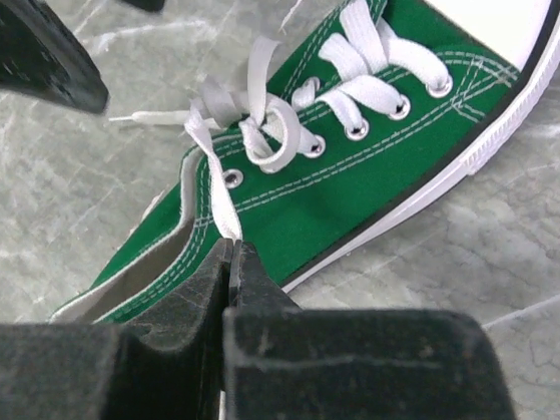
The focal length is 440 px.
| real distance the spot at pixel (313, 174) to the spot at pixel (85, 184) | 17.8 cm. |
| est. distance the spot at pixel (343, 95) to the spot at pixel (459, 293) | 9.8 cm. |
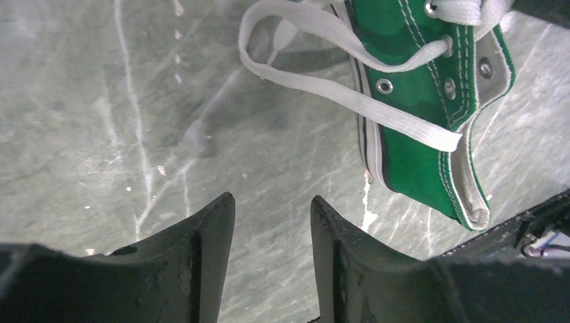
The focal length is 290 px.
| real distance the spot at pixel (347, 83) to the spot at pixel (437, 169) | 7.2 cm. |
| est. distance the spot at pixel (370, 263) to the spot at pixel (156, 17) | 12.6 cm. |
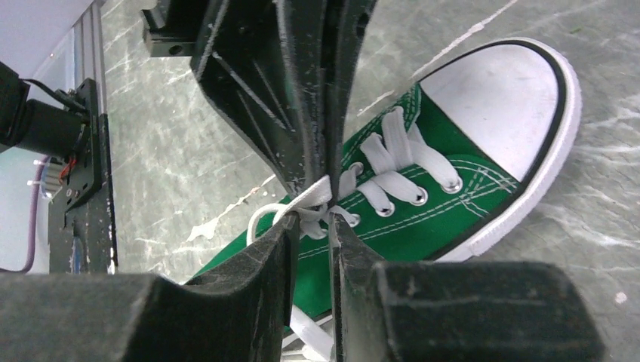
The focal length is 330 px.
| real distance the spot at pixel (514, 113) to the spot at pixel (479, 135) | 1.7 cm. |
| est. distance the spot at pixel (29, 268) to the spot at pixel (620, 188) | 55.5 cm. |
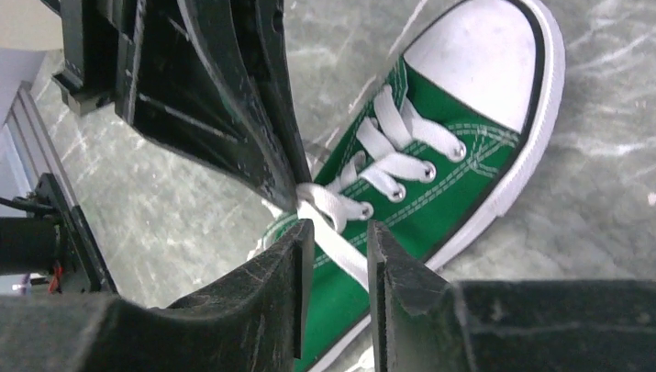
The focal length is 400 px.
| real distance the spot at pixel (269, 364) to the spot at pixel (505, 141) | 14.0 cm. |
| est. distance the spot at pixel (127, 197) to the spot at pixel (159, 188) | 5.5 cm. |
